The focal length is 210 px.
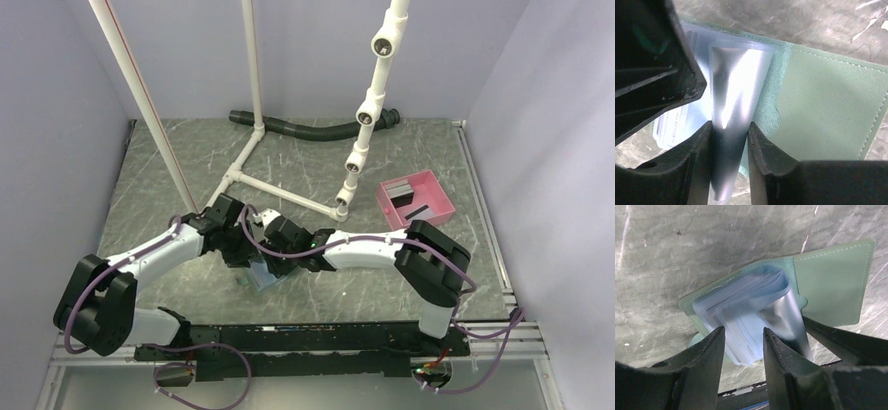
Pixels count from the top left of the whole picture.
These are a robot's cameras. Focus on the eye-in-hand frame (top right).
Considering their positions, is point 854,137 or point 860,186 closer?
point 860,186

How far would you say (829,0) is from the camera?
141mm

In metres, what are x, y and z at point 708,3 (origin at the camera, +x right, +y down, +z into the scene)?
(-0.031, -0.072, 0.153)

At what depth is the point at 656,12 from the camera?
0.069 metres

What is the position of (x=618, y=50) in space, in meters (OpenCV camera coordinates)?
(-0.044, -0.017, 0.067)

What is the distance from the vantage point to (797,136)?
166mm

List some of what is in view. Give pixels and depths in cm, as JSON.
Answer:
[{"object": "grey card", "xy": [735, 80], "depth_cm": 12.2}]

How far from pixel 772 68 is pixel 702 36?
5.4 centimetres

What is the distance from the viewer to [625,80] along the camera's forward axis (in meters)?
0.073

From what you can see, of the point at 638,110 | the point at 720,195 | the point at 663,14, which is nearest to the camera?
the point at 663,14

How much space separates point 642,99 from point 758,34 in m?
0.095

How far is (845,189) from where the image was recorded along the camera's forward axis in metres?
0.032

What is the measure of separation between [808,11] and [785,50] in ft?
0.097

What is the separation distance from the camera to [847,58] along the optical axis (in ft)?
0.484

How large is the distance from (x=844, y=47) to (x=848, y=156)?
0.261 ft

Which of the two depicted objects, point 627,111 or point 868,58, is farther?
point 868,58

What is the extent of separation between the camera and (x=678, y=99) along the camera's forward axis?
108 millimetres

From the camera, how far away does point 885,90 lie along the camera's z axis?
0.487 feet
